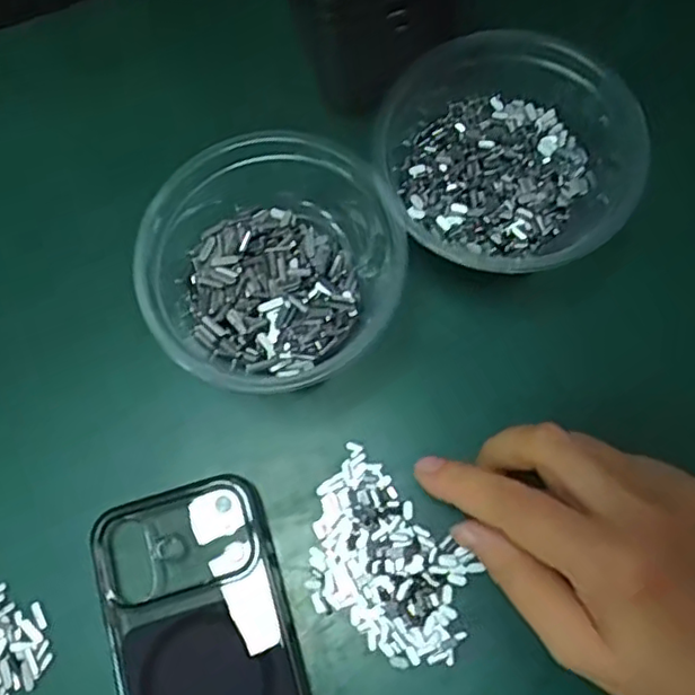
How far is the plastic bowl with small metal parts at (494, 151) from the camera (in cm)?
31.8
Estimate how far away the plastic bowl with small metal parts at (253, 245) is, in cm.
31.1
